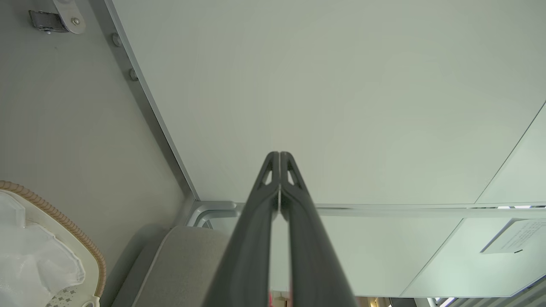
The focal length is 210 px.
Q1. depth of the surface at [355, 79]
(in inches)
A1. ~20.6 inches

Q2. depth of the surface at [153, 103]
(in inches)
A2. ~24.7 inches

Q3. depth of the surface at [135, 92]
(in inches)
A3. ~25.6 inches

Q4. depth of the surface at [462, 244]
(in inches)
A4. ~34.1 inches

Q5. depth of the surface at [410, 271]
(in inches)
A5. ~41.7 inches

